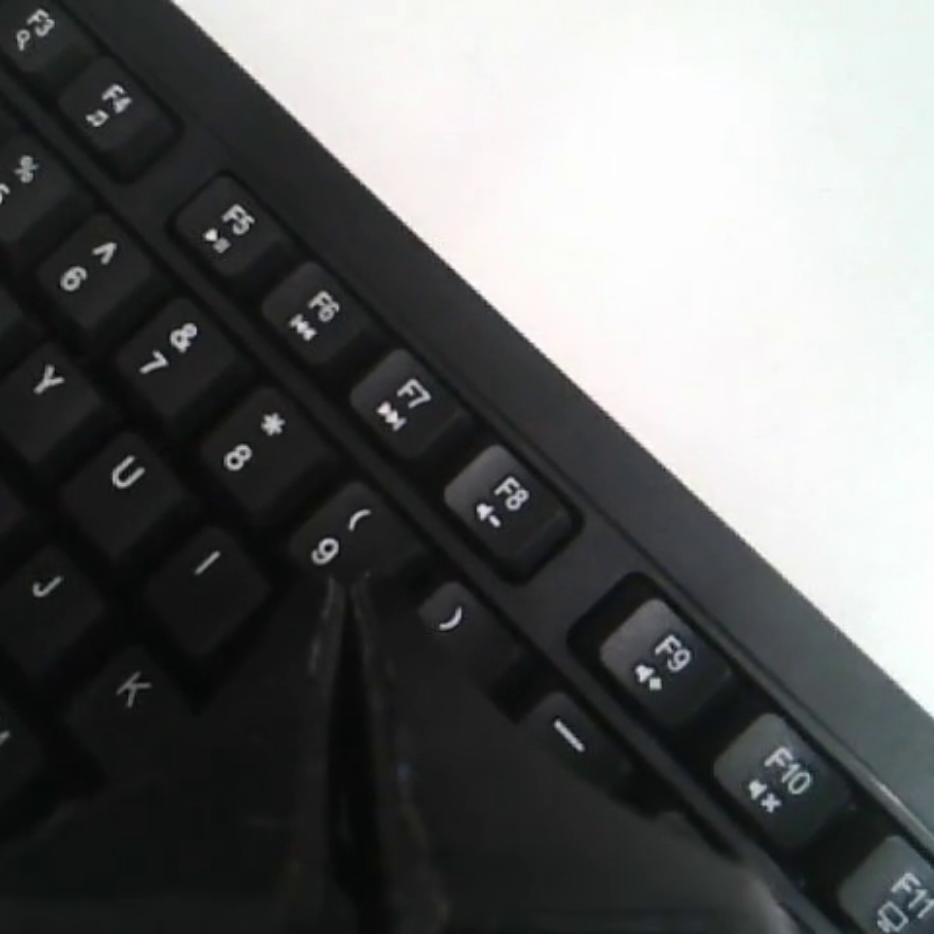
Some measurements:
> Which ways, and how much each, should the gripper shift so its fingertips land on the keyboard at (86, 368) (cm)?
Left by 4 cm, then up by 3 cm, then forward by 4 cm.
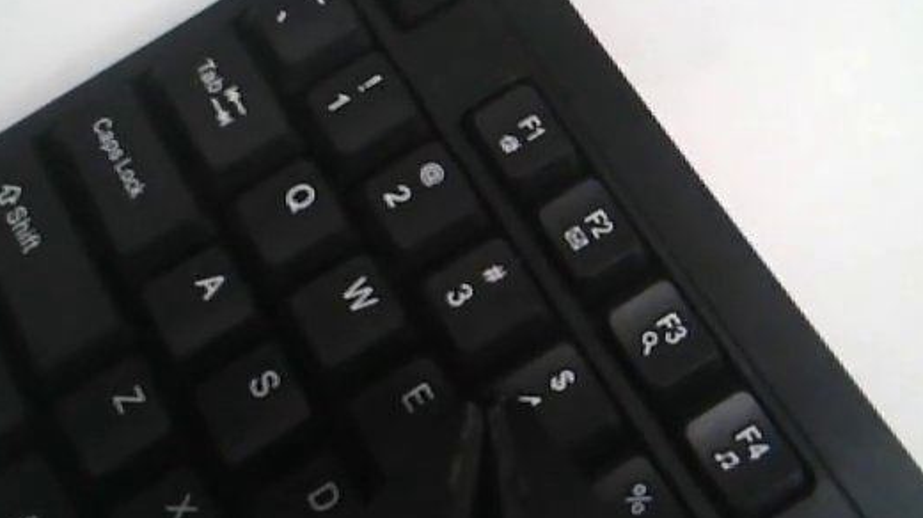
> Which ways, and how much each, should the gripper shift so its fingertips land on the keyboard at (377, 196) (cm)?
Left by 2 cm, then up by 4 cm, then forward by 3 cm.
